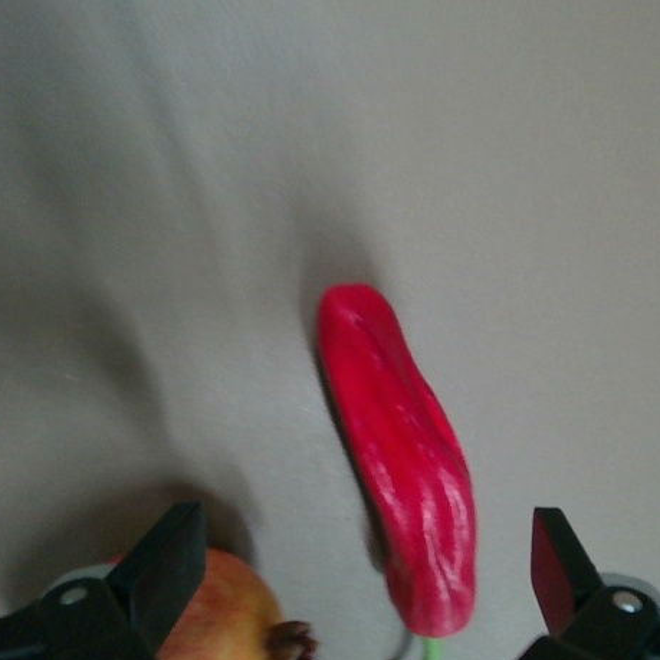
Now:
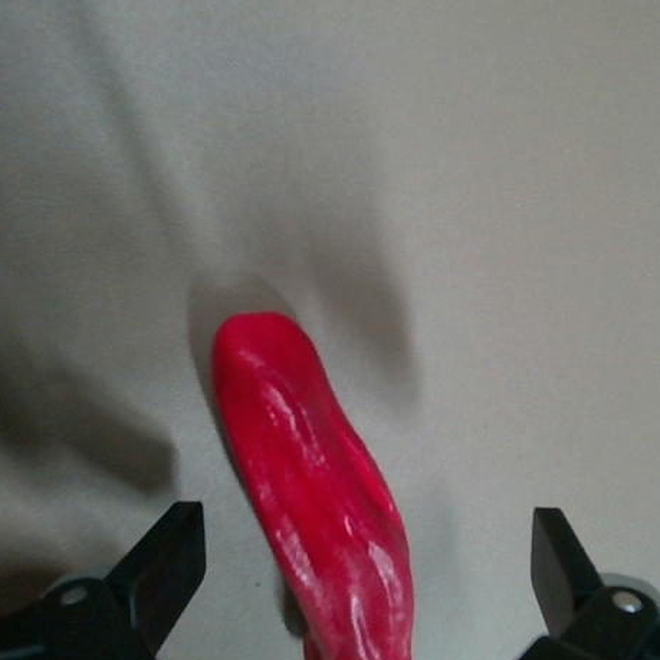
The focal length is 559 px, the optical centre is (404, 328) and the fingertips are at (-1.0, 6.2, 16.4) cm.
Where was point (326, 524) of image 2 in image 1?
[405, 450]
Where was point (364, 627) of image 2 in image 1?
[435, 541]
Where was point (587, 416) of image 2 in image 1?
[635, 391]
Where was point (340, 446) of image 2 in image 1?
[415, 390]
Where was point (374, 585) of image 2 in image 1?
[443, 504]
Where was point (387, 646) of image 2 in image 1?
[454, 559]
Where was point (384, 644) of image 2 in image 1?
[452, 558]
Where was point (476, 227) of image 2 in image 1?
[524, 221]
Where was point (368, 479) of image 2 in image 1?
[438, 419]
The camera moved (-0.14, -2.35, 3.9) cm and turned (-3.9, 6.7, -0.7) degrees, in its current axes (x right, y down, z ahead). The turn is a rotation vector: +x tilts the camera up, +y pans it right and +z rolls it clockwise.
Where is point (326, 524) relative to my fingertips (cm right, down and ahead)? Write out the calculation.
Same point in image 1: (405, 450)
Lens distortion: small
Without the rotation = (405, 450) rotated by (3.9, -6.7, 0.7) degrees = (338, 411)
Disparity in y = 411 - 524 = -113 px
Pixels from centre = 411 - 328 = 83 px
Depth = (focal length * move down - pixels from centre * move ahead) / disparity = (559 * (-2.35) - 83 * 3.9) / (-113) = (-1313.65 - 323.7) / (-113) = -1637.35 / (-113) = 14.5 cm
Right of the camera = (x - centre x) * depth / focal length = (326 - 404) * 14.5 / 559 = -2.0 cm
Down from the camera = (y - centre y) * depth / focal length = (524 - 328) * 14.5 / 559 = 5.1 cm
Offset = (right, down, depth) - fingertips = (-2.0, 5.1, 14.5) - (-1.0, 6.2, 16.4) = (-1.0, -1.1, -1.9) cm
Would closing now pinch that exact spot? maybe
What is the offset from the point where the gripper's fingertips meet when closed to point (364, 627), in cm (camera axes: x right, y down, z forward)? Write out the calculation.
Same point in image 1: (435, 541)
Lens distortion: small
Without the rotation = (435, 541) rotated by (3.9, -6.7, 0.7) degrees = (367, 499)
Disparity in y = 499 - 627 = -128 px
Pixels from centre = 499 - 328 = 171 px
Depth = (focal length * move down - pixels from centre * move ahead) / disparity = (559 * (-2.35) - 171 * 3.9) / (-128) = (-1313.65 - 666.9) / (-128) = -1980.55 / (-128) = 15.5 cm
Right of the camera = (x - centre x) * depth / focal length = (364 - 404) * 15.5 / 559 = -1.1 cm
Down from the camera = (y - centre y) * depth / focal length = (627 - 328) * 15.5 / 559 = 8.3 cm
Offset = (right, down, depth) - fingertips = (-1.1, 8.3, 15.5) - (-1.0, 6.2, 16.4) = (-0.1, 2.1, -0.9) cm
Would closing now pinch that exact spot? no
